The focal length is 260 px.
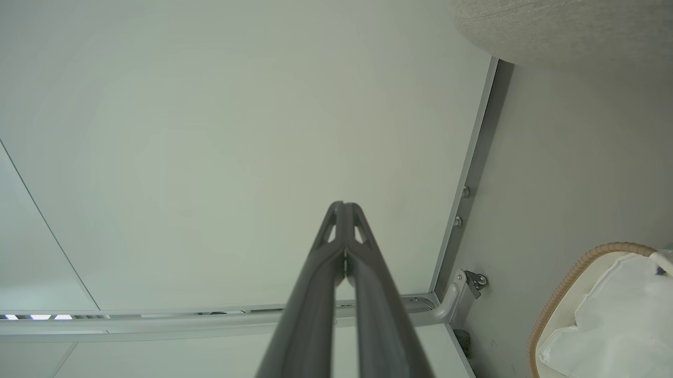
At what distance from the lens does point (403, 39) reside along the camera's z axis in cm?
56.1

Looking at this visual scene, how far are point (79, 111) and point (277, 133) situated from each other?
447mm

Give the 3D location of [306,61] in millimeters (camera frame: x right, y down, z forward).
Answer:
(-64, -282, 571)

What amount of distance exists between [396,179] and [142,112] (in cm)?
64.9

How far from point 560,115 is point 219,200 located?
81.4 cm

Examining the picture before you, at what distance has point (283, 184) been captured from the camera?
69.8cm

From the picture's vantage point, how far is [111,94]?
55.4 centimetres

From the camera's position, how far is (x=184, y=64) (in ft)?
1.795

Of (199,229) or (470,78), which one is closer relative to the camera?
(470,78)

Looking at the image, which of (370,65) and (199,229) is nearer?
(370,65)

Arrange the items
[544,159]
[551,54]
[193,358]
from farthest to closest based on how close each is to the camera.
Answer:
1. [193,358]
2. [544,159]
3. [551,54]

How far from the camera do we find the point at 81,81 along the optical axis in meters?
0.535

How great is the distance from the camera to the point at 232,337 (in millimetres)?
781

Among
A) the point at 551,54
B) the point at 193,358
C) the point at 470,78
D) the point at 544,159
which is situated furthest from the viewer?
the point at 193,358

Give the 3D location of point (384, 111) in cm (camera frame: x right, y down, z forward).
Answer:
(12.1, -18.8, 63.3)

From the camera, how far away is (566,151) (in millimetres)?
494

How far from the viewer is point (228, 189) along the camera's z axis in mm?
689

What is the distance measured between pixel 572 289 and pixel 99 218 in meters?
1.040

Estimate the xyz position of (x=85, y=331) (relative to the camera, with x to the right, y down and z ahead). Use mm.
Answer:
(-784, 451, 764)

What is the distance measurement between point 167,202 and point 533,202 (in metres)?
0.909

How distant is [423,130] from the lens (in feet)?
2.173

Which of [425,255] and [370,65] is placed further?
[425,255]

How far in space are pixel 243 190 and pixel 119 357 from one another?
61.2 centimetres
